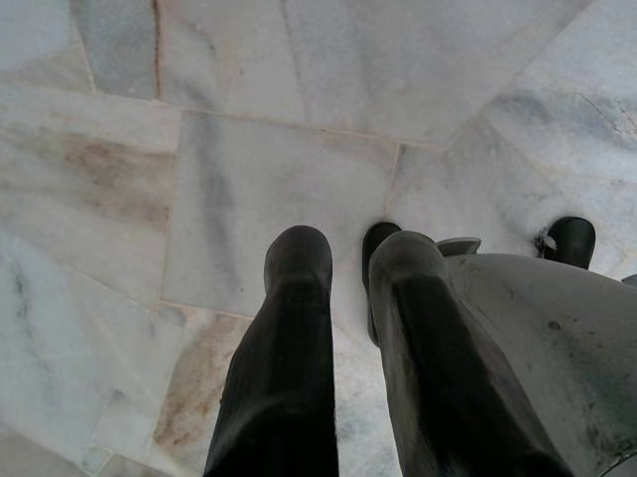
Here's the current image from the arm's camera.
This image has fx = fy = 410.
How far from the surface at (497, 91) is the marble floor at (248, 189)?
approximately 40.5cm
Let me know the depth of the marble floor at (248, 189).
approximately 63.7cm
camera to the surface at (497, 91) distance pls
approximately 59.8cm
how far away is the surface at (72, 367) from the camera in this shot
approximately 69.7cm
